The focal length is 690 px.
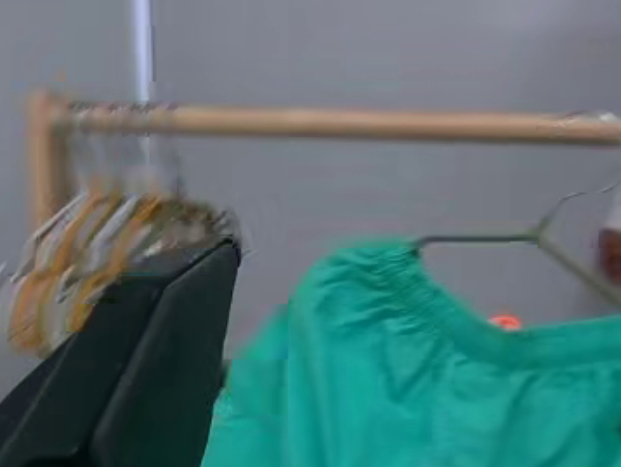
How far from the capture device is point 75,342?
0.074 metres

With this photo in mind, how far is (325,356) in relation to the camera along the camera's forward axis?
0.420 meters

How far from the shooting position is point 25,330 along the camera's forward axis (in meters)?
0.539

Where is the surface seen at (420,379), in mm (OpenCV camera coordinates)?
(67, 89, 408)

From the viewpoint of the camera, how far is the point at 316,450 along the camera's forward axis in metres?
0.391

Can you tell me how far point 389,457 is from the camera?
15.10 inches

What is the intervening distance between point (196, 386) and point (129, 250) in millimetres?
535

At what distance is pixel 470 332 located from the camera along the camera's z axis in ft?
1.327

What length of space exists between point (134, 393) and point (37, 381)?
0.40 inches

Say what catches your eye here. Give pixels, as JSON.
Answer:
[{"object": "thin grey wire hanger", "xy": [538, 236]}]

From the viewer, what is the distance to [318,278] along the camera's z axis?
1.459 feet

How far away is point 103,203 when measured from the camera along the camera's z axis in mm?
649

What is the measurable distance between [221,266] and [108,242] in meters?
0.532

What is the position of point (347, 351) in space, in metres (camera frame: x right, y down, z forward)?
(0.023, 0.074, 0.425)

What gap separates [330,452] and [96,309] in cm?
33.1
